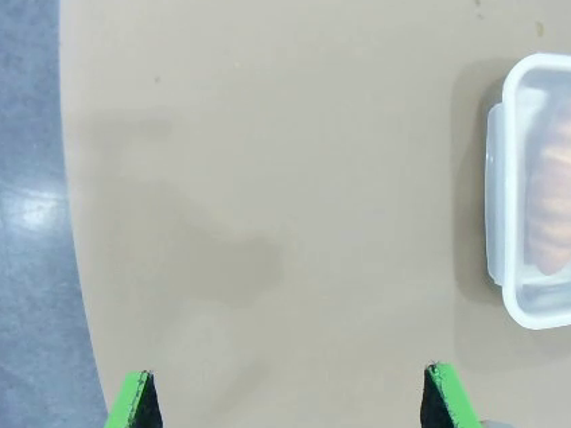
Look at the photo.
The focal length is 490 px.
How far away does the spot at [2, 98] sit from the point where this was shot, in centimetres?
approx. 116 centimetres
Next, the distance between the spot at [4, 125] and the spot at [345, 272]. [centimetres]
approx. 118 centimetres
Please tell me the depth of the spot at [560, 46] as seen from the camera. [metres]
approx. 0.34 metres
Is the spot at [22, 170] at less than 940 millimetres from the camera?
no
